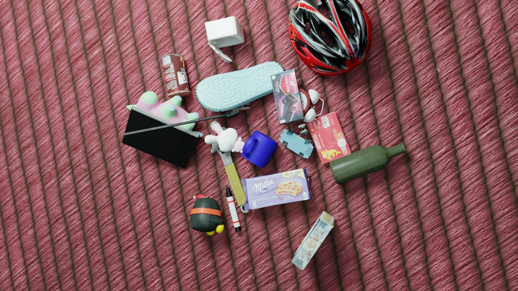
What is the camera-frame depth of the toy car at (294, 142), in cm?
109.6
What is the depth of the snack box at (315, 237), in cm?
103.5
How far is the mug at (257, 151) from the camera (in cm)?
108.1
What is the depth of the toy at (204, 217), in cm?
112.5
